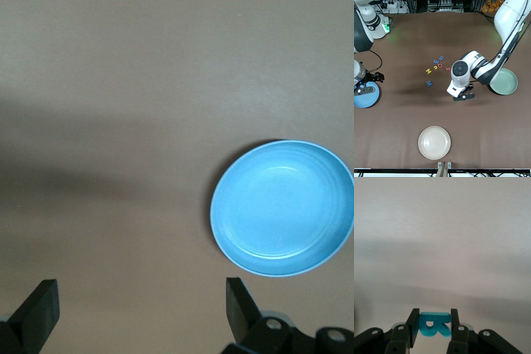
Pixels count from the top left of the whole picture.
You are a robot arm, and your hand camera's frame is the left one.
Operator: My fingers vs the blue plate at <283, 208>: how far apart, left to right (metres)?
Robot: That's 0.186 m right.
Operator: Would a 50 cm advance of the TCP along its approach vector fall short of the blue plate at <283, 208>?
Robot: No.
